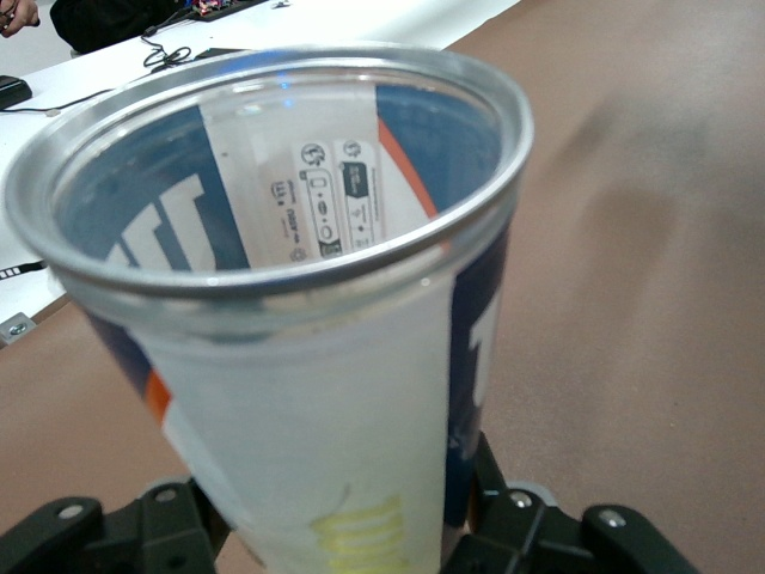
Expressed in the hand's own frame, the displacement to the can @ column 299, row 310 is zero centimetres to the left, seven centimetres up and ten centimetres back.
